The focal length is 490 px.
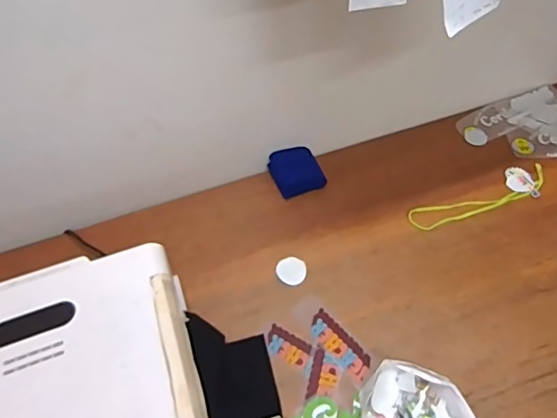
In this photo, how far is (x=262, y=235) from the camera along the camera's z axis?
1054 millimetres

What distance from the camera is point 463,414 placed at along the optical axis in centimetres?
76.6

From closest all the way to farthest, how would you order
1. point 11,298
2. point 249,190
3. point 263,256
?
point 11,298 < point 263,256 < point 249,190

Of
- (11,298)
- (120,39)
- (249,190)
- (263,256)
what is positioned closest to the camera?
(11,298)

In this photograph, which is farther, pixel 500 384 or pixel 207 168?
pixel 207 168

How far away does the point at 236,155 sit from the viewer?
44.43 inches

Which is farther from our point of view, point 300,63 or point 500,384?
point 300,63

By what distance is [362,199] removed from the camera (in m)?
1.10

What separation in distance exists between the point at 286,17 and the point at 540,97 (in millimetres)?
755

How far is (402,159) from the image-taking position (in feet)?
3.86

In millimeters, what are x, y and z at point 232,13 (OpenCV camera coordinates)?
(-90, -389, 947)

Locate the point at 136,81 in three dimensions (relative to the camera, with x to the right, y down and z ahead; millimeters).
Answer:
(-278, -251, 951)

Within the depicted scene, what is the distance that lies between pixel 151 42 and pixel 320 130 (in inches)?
17.31

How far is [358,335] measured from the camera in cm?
89.5

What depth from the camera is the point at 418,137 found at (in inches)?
47.80

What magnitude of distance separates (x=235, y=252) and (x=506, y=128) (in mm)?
756

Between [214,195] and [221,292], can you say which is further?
[214,195]

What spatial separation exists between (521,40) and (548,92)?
0.656ft

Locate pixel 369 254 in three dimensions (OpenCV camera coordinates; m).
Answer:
(0.189, 0.092, 1.010)

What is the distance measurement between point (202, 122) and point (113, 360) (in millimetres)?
531

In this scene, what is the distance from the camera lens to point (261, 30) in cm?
98.4

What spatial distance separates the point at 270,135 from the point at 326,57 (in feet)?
0.72

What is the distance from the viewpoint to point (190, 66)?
0.98 m
